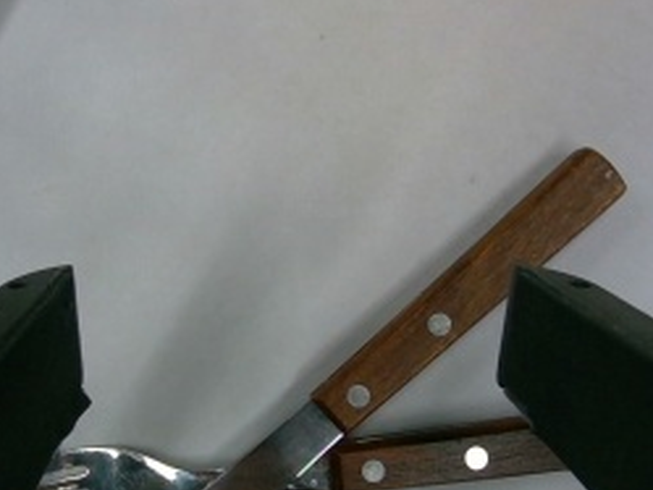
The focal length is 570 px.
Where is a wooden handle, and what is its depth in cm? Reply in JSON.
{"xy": [580, 187], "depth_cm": 14.6}
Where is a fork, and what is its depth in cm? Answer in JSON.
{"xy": [108, 488], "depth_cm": 15.2}
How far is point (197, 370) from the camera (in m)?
0.15
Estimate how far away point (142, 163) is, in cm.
15.4
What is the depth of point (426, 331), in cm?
14.5
